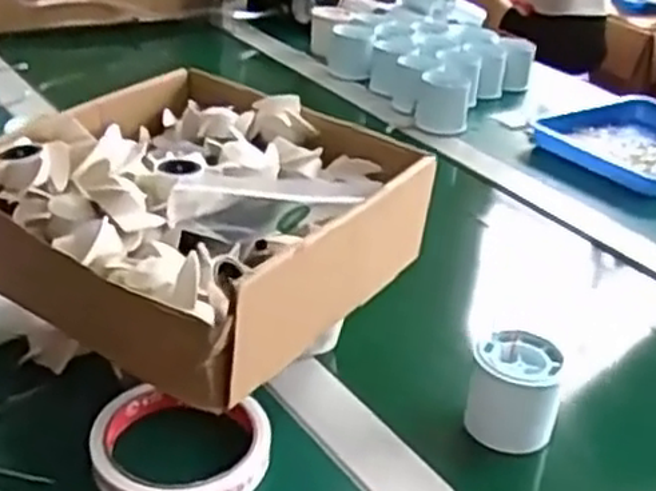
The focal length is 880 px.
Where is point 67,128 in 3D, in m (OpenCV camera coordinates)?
(-0.144, -0.064, 0.490)

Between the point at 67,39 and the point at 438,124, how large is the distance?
1.739ft

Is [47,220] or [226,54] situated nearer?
[47,220]

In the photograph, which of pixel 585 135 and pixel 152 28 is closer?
pixel 585 135

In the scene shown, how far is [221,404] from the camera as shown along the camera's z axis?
1.331 feet

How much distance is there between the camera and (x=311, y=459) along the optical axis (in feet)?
1.522

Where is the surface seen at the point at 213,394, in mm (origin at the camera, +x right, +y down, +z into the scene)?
(-52, 67, 400)

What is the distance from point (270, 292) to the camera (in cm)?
39.3

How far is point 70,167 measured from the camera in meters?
0.462

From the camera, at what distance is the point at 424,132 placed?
35.69 inches

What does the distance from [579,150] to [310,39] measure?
42.6 centimetres

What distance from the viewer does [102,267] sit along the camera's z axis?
417mm

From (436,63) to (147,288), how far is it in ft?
2.026

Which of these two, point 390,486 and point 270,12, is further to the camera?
point 270,12

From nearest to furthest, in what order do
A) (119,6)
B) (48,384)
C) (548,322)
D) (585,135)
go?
(48,384) → (585,135) → (119,6) → (548,322)

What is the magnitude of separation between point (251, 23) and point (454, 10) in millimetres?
271

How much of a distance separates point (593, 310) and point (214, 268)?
3.992 ft

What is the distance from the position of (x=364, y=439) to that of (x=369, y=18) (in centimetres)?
74.0

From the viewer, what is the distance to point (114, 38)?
117.4 cm

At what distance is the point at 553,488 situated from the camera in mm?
1020

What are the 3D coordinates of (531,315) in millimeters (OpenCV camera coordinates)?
(358, 124, 1547)

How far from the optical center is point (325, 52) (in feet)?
3.542

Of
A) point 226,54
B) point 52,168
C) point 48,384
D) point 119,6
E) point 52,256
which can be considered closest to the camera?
point 52,256
